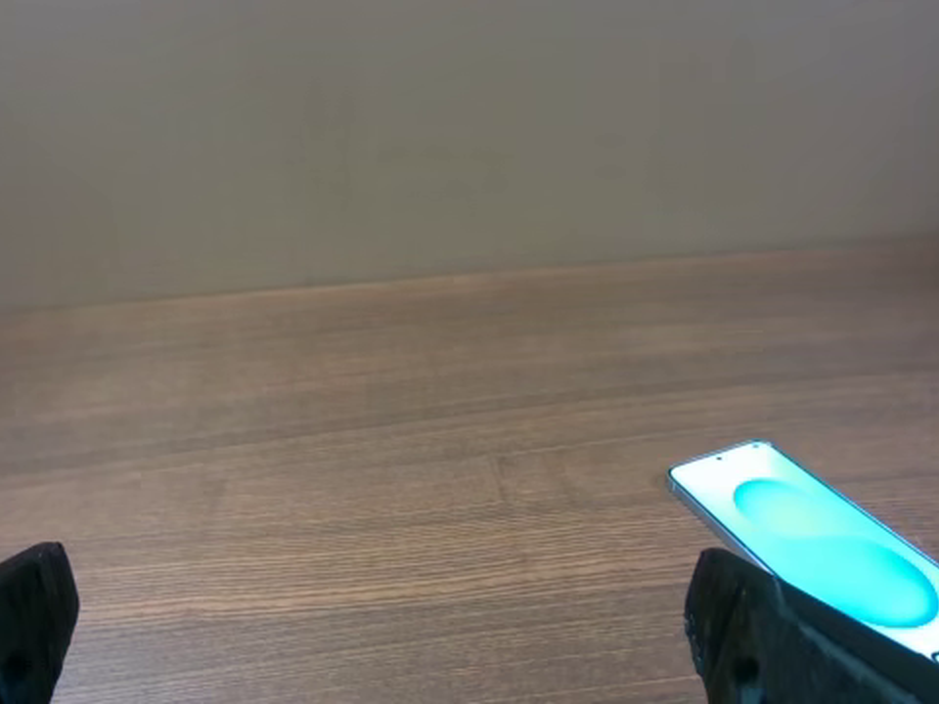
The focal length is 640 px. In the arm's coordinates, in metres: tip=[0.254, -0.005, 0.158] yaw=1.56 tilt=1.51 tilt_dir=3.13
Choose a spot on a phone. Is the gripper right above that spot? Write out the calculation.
Phone: pixel (785, 519)
Where the gripper would land: below the image
Error right in the image ≈ 0.183 m
Error up in the image ≈ 0.162 m
Image right, in the arm's axes = (cos(yaw), sin(yaw)) = (cos(1.56), sin(1.56)) = (0.011, 1.000)
Image up, in the arm's axes = (-sin(yaw), cos(yaw)) = (-1.000, 0.011)
Move = error right · image right + error up · image up = 0.183 · (0.011, 1.000) + 0.162 · (-1.000, 0.011) = (-0.160, 0.185) m
Target = tip + move = (0.254, -0.005) + (-0.160, 0.185) = (0.094, 0.180) m
Length of the move = √((-0.160)² + 0.185²) = 0.245 m
Lined up (within 0.02 m)? 0.245 ≥ 0.02, so no
